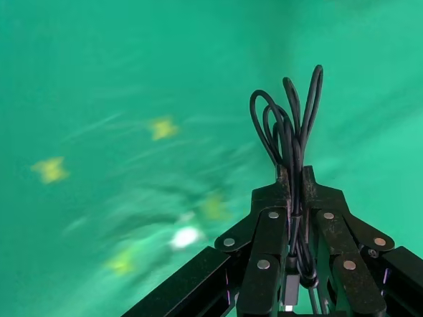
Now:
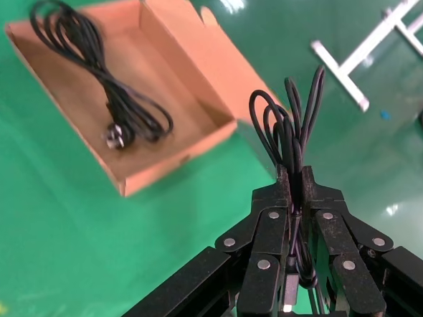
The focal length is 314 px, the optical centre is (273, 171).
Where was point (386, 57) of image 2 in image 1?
out of view
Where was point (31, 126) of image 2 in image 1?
out of view
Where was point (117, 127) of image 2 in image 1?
out of view
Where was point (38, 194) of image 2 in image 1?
out of view
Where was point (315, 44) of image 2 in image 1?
out of view
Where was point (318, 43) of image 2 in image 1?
out of view
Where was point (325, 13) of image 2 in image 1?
out of view
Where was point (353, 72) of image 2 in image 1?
out of view
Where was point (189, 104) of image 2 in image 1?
out of view
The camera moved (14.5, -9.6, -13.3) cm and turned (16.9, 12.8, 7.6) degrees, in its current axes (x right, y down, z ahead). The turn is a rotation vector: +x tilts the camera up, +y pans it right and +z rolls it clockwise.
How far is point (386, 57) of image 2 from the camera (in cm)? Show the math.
Match in image 1: out of view, so can't triangulate
Estimated depth ~ 200.2 cm
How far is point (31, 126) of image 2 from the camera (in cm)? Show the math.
Match in image 1: out of view, so can't triangulate
Estimated depth ~ 38.1 cm
